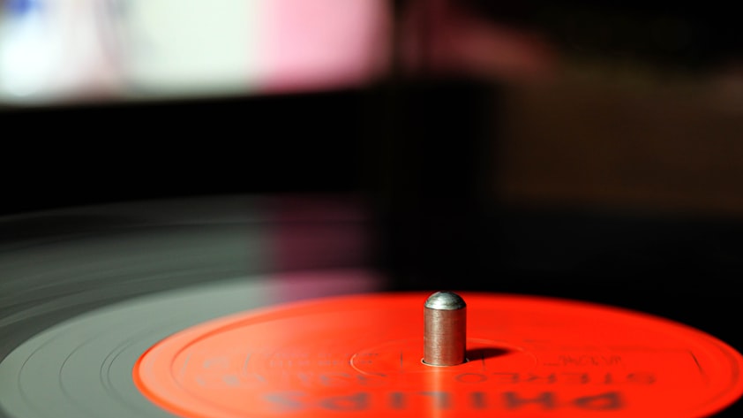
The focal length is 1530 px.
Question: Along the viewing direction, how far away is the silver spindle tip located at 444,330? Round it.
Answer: around 0.25 m

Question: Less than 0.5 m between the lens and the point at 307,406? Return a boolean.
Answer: true

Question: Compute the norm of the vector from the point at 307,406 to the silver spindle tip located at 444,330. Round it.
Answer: around 0.03 m

